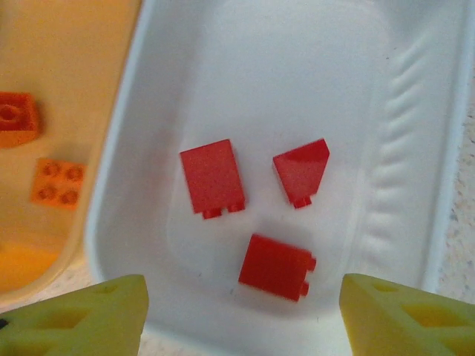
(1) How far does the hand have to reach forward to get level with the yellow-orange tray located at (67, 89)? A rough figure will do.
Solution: Approximately 162 mm.
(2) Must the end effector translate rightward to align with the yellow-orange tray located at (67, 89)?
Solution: No.
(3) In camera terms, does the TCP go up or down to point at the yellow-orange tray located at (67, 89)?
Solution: Up.
